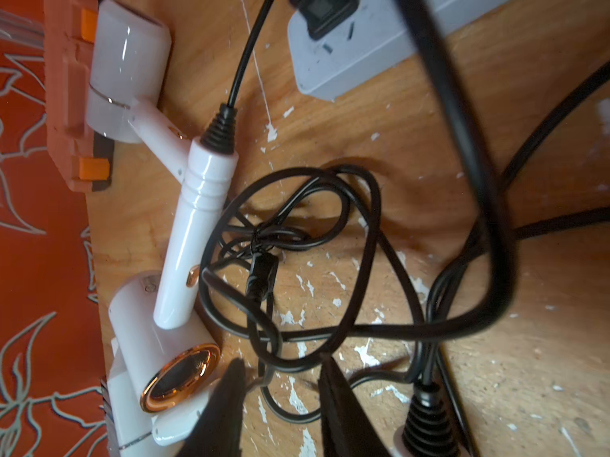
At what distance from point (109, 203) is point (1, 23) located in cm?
42.9

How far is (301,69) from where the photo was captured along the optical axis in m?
0.149

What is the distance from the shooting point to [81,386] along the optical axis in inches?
22.03

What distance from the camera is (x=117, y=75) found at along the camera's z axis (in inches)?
9.89

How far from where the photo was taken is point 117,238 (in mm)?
438

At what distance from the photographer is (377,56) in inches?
5.12

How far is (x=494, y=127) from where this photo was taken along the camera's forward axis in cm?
12.5

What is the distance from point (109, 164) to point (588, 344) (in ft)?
1.808

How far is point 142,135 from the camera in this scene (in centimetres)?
25.1

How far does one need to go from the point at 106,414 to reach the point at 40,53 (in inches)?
29.80

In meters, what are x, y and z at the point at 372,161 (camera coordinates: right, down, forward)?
(0.038, -0.037, 0.159)

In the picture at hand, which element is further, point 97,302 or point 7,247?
point 97,302

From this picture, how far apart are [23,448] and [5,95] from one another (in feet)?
2.147

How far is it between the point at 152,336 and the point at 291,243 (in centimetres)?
16.2

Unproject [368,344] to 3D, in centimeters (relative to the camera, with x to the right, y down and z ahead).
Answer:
(3.8, 6.6, 17.2)

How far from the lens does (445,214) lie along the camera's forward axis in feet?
0.458

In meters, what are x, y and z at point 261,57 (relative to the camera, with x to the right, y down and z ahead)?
(-0.035, -0.125, 0.204)

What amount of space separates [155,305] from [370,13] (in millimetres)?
258

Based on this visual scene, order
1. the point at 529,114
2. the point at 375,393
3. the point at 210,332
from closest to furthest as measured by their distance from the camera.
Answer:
the point at 529,114 → the point at 375,393 → the point at 210,332

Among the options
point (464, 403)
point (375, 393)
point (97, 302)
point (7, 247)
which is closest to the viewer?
point (464, 403)

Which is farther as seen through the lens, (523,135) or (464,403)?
(464,403)

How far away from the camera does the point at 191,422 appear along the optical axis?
0.251 meters

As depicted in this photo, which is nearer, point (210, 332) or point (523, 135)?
point (523, 135)
